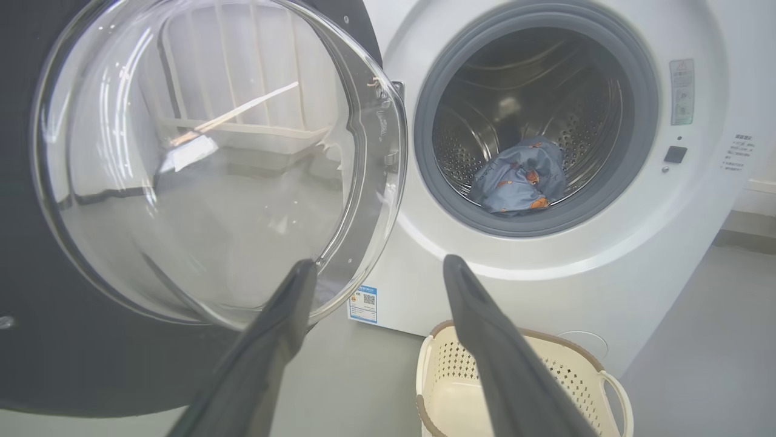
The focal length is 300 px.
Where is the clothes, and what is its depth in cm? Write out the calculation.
Position in the image: (518, 186)
Endpoints: (503, 150), (533, 209)
Span in pixels = sqrt((533 - 503)^2 + (209 - 150)^2) = 66 px
Actual span: about 12.3 cm
Depth = focal length * actual span / span in pixels = 300 * 12.3 / 66 = 55.9 cm
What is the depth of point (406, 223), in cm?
54.8
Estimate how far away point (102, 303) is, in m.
0.19
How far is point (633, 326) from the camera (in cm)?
51.0
